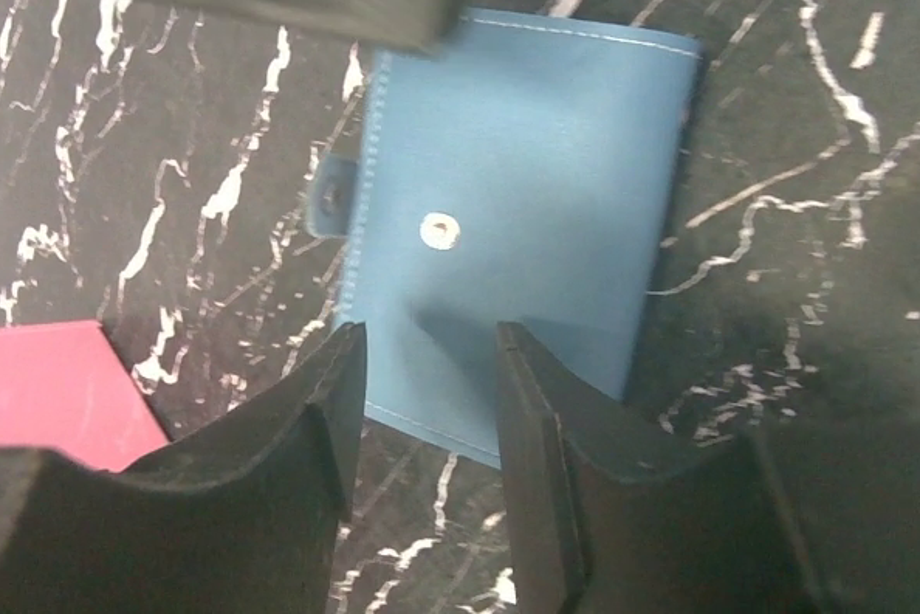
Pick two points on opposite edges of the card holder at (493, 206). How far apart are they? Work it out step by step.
Actual span ~ 11.0 cm
Edges: (433, 442), (529, 16)
Span in pixels = sqrt((529 - 433)**2 + (442 - 16)**2) = 437 px
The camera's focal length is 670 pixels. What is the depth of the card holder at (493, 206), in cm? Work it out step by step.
Depth = focal length * actual span / span in pixels = 670 * 11.0 / 437 = 16.9 cm
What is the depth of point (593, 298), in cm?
15.6
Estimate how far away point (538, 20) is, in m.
0.15
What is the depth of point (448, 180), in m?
0.17
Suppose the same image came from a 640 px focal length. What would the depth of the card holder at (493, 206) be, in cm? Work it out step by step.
Depth = focal length * actual span / span in pixels = 640 * 11.0 / 437 = 16.1 cm
